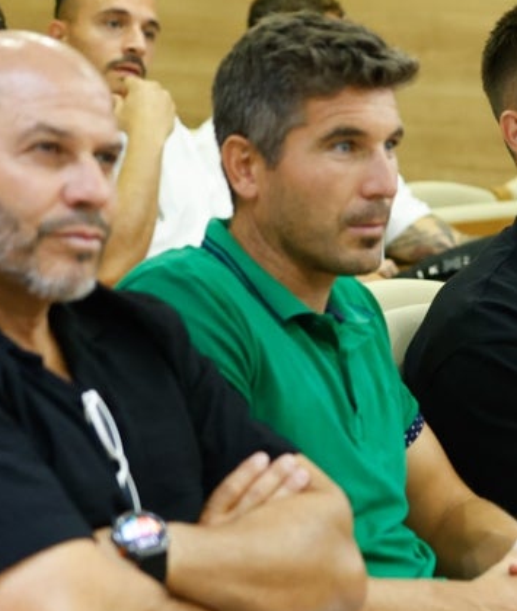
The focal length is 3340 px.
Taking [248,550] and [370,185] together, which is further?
[370,185]

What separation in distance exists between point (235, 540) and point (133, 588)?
9.5 inches

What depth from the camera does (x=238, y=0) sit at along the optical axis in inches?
407

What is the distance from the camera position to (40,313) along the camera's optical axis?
10.2ft

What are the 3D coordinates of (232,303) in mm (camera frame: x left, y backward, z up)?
(29, -3700, 2)

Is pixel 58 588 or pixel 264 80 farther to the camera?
pixel 264 80

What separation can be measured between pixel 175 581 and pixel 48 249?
34 cm

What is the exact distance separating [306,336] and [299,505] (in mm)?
678

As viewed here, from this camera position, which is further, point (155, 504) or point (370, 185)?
point (370, 185)

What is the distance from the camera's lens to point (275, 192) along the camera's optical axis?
385 centimetres

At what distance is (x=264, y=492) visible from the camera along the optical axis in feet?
10.5

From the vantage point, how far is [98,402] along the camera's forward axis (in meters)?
3.04

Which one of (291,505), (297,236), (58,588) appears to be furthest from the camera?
(297,236)

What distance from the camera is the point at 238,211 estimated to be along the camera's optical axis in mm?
3940

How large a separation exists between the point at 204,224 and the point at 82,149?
430cm

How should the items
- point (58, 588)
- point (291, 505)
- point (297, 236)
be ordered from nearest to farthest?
1. point (58, 588)
2. point (291, 505)
3. point (297, 236)

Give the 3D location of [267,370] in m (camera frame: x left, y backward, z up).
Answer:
(-0.01, -3.67, -0.07)

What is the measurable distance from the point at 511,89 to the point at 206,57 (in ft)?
19.2

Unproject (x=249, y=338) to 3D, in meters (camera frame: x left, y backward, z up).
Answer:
(0.01, -3.67, -0.04)

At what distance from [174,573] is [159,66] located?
25.4 ft

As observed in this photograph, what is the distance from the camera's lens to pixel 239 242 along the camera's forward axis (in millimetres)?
3936

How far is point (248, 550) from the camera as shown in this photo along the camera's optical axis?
299cm

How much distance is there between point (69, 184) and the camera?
10.1ft
